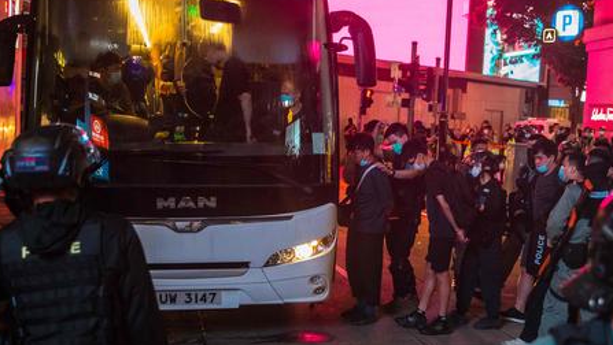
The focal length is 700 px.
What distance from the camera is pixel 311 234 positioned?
6.09 meters

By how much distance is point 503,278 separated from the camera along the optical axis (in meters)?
7.07

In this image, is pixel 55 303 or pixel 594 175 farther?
pixel 594 175

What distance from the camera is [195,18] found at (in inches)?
238

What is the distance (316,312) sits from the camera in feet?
24.1

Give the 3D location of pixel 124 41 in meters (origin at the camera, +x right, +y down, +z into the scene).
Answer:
(-1.55, -1.12, 6.02)

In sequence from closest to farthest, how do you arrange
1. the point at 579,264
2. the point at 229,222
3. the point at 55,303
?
the point at 55,303 → the point at 579,264 → the point at 229,222

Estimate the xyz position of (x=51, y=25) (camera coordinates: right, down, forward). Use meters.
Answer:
(-2.14, -1.24, 5.97)

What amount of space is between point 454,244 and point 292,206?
5.92 feet

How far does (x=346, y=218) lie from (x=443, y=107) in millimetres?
11844

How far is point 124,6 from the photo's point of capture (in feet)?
19.7

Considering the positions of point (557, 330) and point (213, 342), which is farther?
point (213, 342)

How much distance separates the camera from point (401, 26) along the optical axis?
38512 millimetres

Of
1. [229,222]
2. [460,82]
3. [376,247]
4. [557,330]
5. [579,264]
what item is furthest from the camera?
[460,82]

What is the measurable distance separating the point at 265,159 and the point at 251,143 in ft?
0.62

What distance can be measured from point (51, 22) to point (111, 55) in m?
0.56

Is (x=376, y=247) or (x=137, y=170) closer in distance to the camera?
(x=137, y=170)

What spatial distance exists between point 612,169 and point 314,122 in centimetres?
250

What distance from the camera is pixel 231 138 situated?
6.05 m

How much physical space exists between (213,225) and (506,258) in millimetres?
3291

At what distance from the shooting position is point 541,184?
634 cm

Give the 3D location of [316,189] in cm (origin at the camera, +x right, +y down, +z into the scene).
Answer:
(9, 15, 613)

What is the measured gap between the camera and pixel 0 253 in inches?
101
